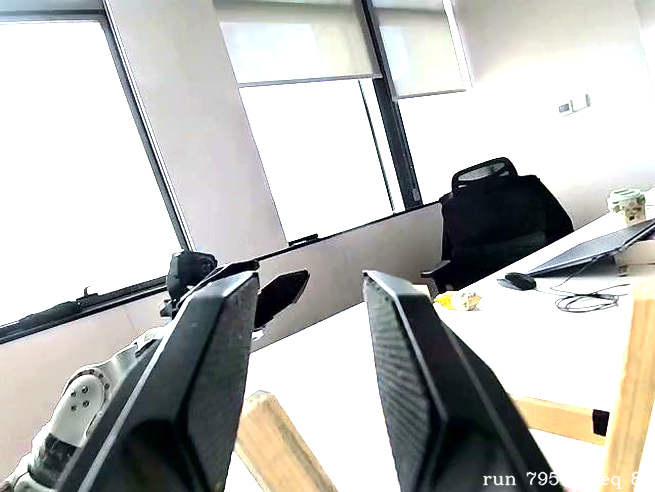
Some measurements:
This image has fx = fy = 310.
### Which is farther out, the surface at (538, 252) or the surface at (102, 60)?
The surface at (102, 60).

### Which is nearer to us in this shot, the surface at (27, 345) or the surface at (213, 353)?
The surface at (213, 353).

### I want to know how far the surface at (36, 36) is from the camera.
1256 mm.

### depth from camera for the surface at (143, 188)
1419 mm.

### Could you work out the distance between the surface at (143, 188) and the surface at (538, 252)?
1608 mm.

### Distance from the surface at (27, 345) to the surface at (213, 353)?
1517 mm.

